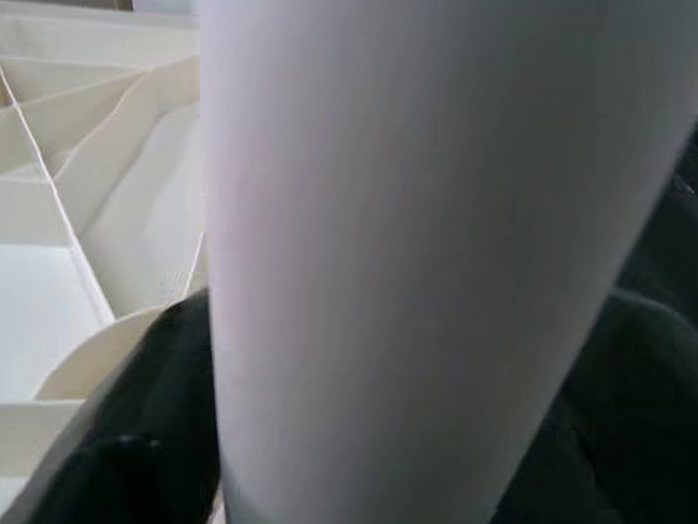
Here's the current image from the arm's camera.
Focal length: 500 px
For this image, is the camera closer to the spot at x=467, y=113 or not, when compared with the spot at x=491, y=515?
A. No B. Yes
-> B
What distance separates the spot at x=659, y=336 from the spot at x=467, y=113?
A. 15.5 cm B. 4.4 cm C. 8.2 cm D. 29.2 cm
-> B
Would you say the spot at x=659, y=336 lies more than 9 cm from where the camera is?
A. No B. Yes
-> A
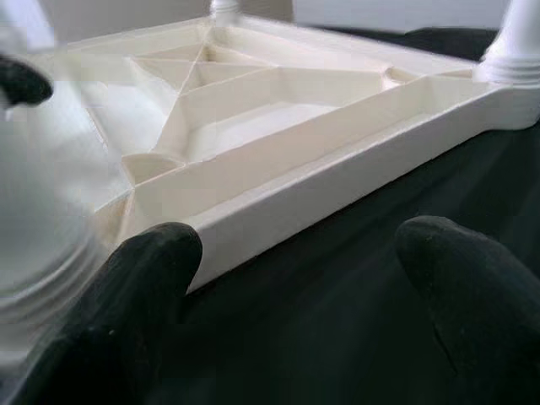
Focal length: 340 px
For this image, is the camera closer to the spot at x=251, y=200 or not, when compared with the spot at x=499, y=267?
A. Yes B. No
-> B
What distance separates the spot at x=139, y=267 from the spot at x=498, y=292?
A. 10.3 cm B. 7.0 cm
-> B
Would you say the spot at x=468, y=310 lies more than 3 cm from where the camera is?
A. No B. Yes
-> B
